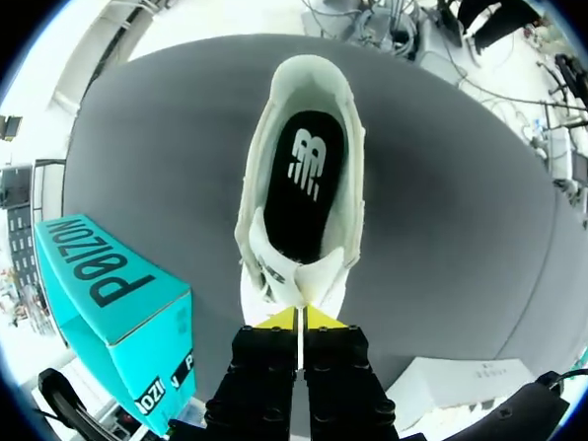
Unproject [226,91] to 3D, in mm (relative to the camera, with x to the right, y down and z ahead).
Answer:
(-88, -166, 221)

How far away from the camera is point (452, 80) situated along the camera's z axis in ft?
0.56

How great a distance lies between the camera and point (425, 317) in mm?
208

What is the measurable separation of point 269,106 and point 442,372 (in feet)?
1.24

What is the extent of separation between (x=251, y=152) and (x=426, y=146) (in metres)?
0.19

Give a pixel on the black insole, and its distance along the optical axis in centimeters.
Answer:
[304,183], 17.7 centimeters

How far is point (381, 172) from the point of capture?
0.20 meters

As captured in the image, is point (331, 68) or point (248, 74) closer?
point (331, 68)

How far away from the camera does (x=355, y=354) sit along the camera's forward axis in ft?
0.22

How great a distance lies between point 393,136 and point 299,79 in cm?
13.8

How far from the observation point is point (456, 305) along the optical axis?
19.9 centimetres

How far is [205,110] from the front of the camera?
228 mm

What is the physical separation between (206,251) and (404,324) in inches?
10.58

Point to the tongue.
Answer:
(283, 272)

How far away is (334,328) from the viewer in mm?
84

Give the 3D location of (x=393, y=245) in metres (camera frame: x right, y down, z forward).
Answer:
(0.108, 0.026, 0.208)

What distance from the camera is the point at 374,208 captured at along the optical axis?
0.683ft

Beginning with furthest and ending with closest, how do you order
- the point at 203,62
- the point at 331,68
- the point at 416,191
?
the point at 203,62 > the point at 416,191 > the point at 331,68

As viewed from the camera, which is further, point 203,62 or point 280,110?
point 203,62
